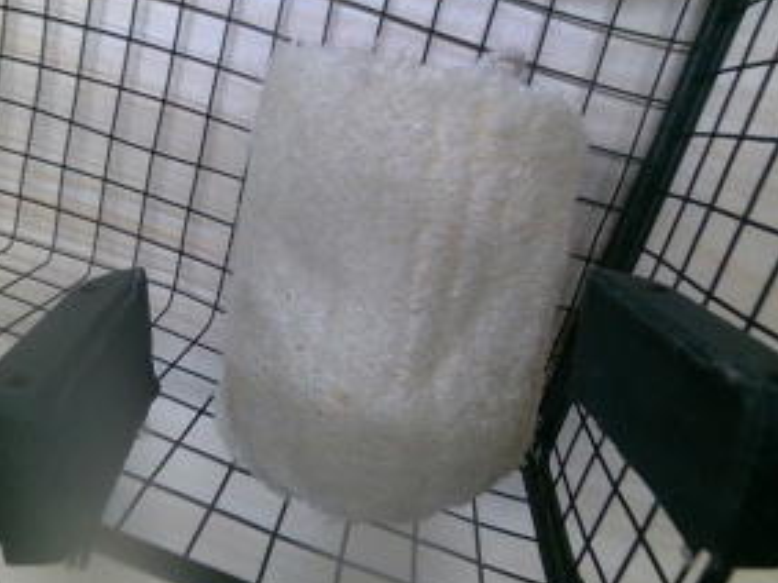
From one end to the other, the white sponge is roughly 0.07 meters.
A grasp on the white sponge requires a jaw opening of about 0.05 meters.
